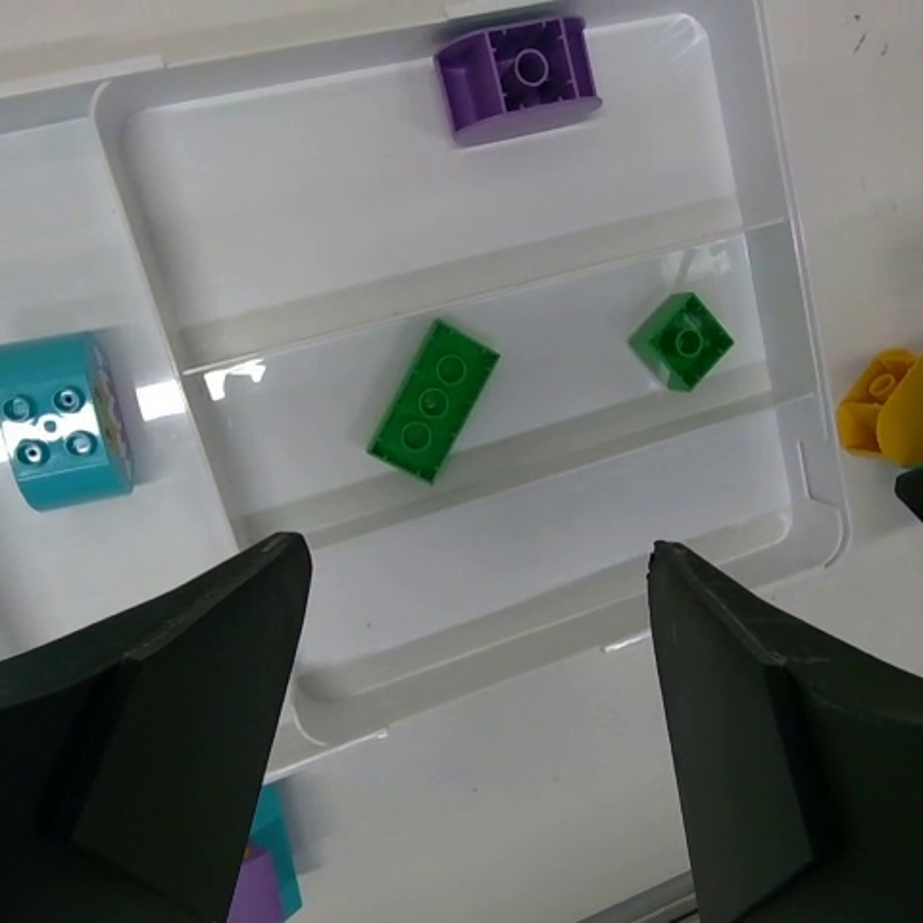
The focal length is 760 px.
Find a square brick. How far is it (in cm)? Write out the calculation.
Location: (679, 341)
Endpoints: (651, 372), (711, 312)
Apparent size = √((711 − 651)² + (372 − 312)²) = 85 px
Real size ≈ 3.7 cm
Depth = focal length × real size ÷ apparent size = 760 × 3.7 ÷ 85 = 33.1 cm
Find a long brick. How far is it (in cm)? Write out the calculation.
Location: (435, 399)
Endpoints: (398, 468), (468, 335)
Apparent size = √((468 − 398)² + (468 − 335)²) = 150 px
Real size ≈ 6.4 cm
Depth = focal length × real size ÷ apparent size = 760 × 6.4 ÷ 150 = 32.4 cm
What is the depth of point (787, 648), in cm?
9.0
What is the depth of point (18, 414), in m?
0.259
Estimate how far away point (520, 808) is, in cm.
38.0
